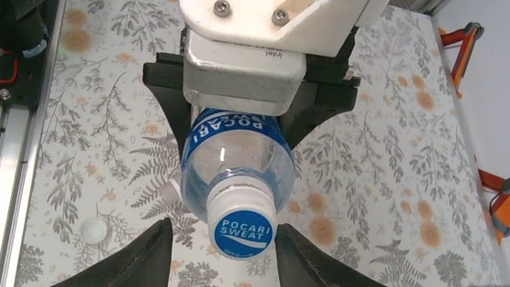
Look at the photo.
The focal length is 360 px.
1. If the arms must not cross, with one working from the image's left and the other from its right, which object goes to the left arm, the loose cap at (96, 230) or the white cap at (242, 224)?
The loose cap
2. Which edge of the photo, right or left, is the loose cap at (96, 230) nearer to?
Left
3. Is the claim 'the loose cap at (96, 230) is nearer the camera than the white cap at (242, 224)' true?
No
